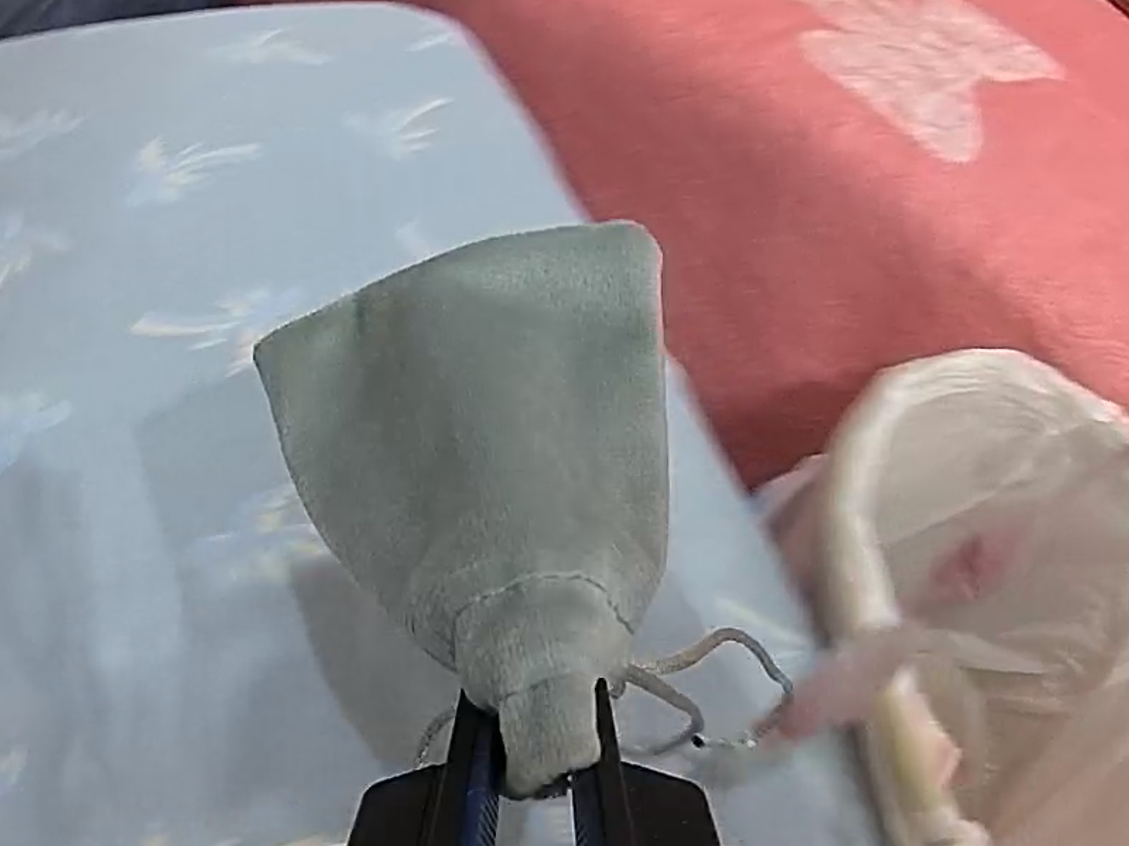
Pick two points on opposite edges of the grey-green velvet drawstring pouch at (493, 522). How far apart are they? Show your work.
True span ≈ 5.3 cm
Opposite edges: (345, 568), (669, 468)
Span in the image = sqrt((669 - 345)^2 + (568 - 468)^2) = 339 px
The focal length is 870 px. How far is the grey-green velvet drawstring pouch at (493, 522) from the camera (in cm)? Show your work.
Distance from the camera = focal length * true span / span in the image = 870 * 5.3 / 339 = 13.6 cm
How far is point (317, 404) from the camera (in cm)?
14.3
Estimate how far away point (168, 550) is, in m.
0.22
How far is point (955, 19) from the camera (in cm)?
47.8
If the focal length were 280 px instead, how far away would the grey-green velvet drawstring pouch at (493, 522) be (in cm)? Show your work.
Distance from the camera = focal length * true span / span in the image = 280 * 5.3 / 339 = 4.4 cm
